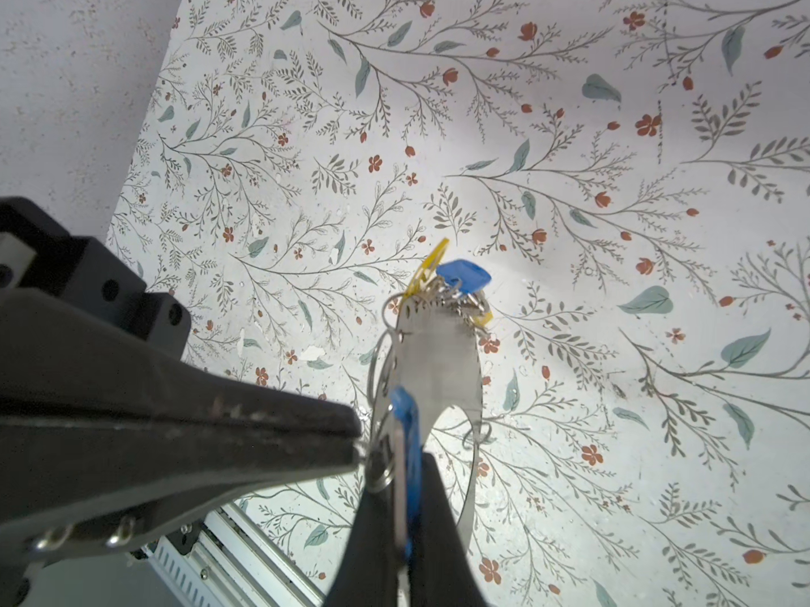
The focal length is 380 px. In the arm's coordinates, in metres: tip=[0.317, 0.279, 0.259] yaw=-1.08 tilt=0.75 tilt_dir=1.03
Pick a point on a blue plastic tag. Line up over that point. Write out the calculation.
Blue plastic tag: pixel (413, 449)
Spot straight below the gripper: (528, 368)
Offset right in the image ≈ 0.007 m (measured parallel to the ground, though from here the point appears left of the landing spot)
Offset up in the image ≈ 0.009 m (measured parallel to the ground, though from here the point appears below the landing spot)
Image right, in the arm's axes = (cos(yaw), sin(yaw)) = (cos(-1.08), sin(-1.08)) = (0.471, -0.882)
Image up, in the arm's axes = (-sin(yaw), cos(yaw)) = (0.882, 0.471)
Move = offset right × image right + offset up × image up = 0.007 × (0.471, -0.882) + 0.009 × (0.882, 0.471) = (0.011, -0.002) m
Target = tip + move = (0.317, 0.279) + (0.011, -0.002) = (0.328, 0.277) m
Length of the move = √(0.011² + (-0.002)²) = 0.011 m
Already lined up (within 0.02 m)? 0.011 < 0.02, so yes
